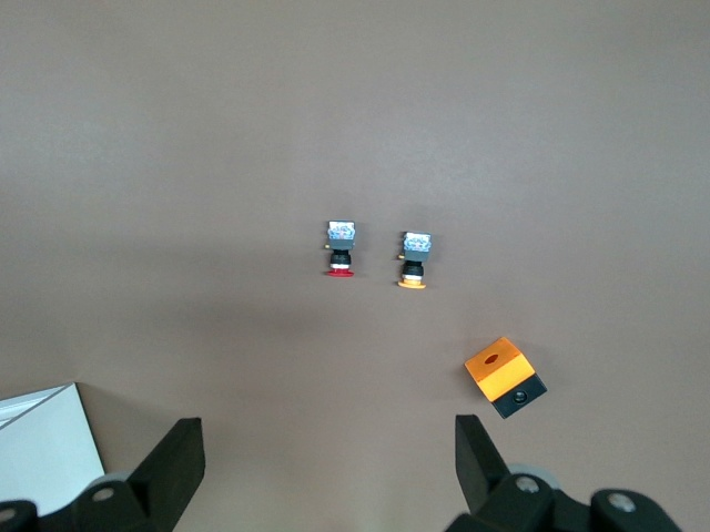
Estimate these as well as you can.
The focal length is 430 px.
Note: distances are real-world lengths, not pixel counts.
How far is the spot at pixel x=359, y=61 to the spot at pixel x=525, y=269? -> ~0.370 metres
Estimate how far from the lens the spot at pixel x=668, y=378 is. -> ~0.639 metres
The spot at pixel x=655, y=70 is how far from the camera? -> ~0.572 metres
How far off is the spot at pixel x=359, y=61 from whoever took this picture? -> ~0.573 metres
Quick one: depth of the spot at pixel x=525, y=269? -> ~0.616 metres
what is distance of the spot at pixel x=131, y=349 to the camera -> ~0.637 metres
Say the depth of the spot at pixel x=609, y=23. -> ~0.563 metres
